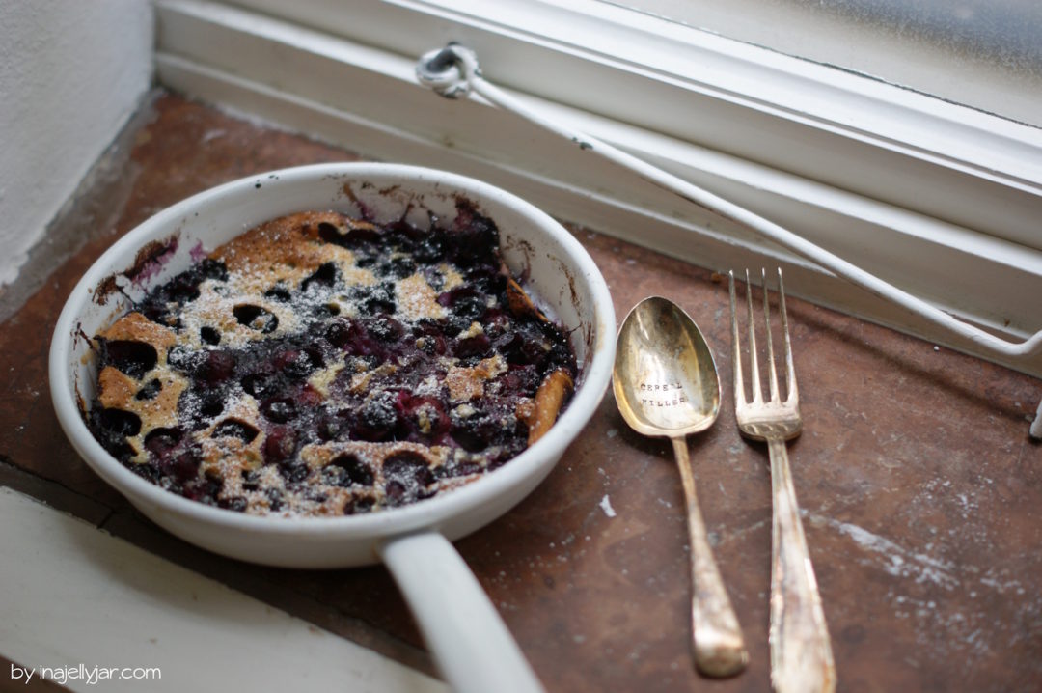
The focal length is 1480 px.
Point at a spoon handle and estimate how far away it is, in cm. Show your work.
Location: (708, 590)
Endpoints: (677, 438), (726, 676)
Apparent size = √((726 − 677)² + (676 − 438)²) = 243 px
True size ≈ 8.9 cm
Depth = focal length × true size / apparent size = 1480 × 8.9 / 243 = 54.2 cm
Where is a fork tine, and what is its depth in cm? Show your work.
Location: (788, 347)
Endpoints: (780, 266), (793, 401)
Apparent size = √((793 − 780)² + (401 − 266)²) = 136 px
True size ≈ 5.6 cm
Depth = focal length × true size / apparent size = 1480 × 5.6 / 136 = 60.9 cm
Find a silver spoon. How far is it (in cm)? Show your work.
Location: (674, 412)
Endpoints: (649, 299), (725, 675)
Apparent size = √((725 − 649)² + (675 − 299)²) = 384 px
True size ≈ 15.8 cm
Depth = focal length × true size / apparent size = 1480 × 15.8 / 384 = 60.9 cm
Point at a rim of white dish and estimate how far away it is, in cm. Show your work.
Location: (366, 521)
Endpoints: (53, 383), (612, 358)
Apparent size = √((612 − 53)² + (383 − 358)²) = 560 px
True size ≈ 20.9 cm
Depth = focal length × true size / apparent size = 1480 × 20.9 / 560 = 55.2 cm
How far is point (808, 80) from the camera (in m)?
0.670
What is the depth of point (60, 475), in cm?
60.1
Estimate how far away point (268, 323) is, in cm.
62.3
